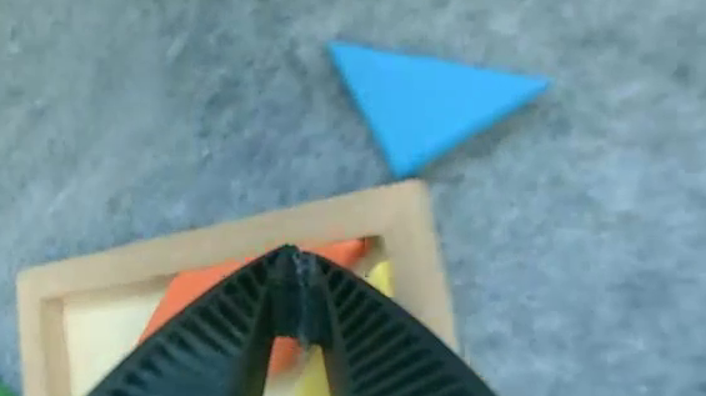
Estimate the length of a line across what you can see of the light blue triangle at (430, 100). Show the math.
Real size ≈ 2.6 cm
Edges: (419, 170), (438, 59)
Apparent size = sqrt((438 - 419)^2 + (170 - 59)^2) = 113 px
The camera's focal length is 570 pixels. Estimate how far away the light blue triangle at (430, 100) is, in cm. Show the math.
Depth = focal length * real size / apparent size = 570 * 2.6 / 113 = 13.1 cm
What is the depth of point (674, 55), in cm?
11.3
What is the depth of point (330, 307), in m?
0.106
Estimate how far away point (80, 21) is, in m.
0.191
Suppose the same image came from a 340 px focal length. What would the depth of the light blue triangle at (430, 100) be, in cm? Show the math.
Depth = focal length * real size / apparent size = 340 * 2.6 / 113 = 7.8 cm
